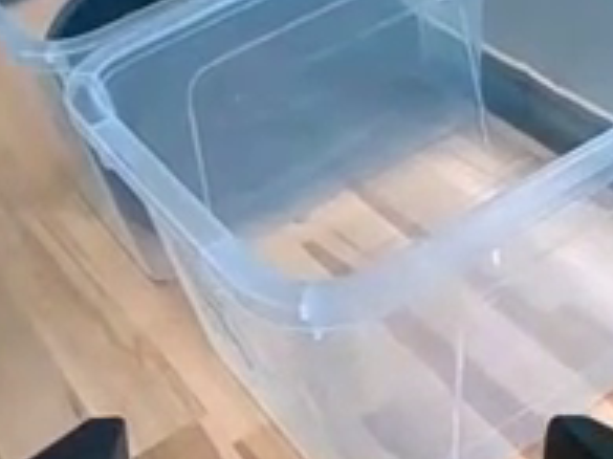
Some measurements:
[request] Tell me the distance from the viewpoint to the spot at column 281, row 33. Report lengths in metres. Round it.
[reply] 0.45 metres.
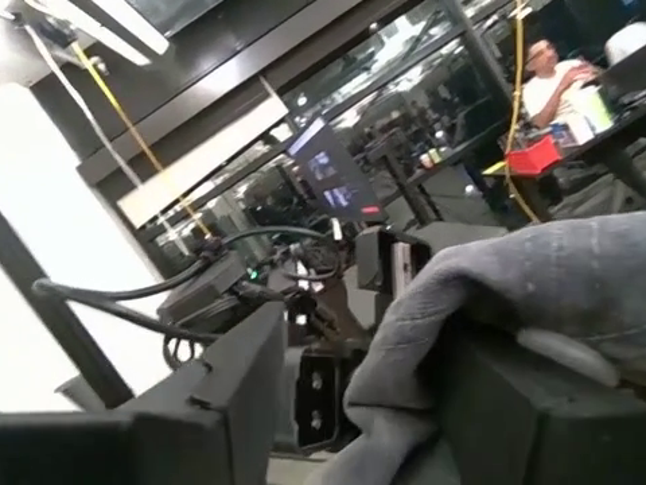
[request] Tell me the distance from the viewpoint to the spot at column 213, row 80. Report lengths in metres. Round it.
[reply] 3.73 metres.
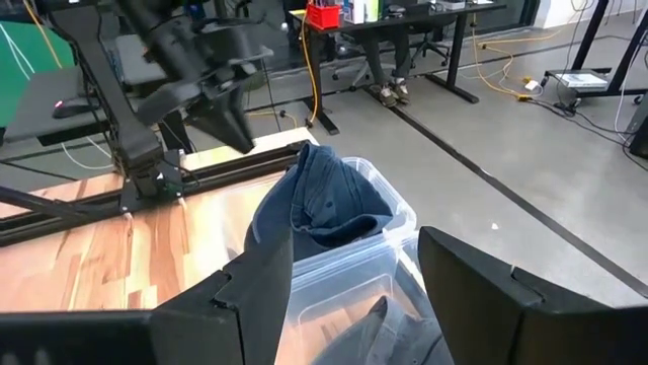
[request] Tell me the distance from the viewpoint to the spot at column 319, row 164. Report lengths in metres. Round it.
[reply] 0.46 metres.
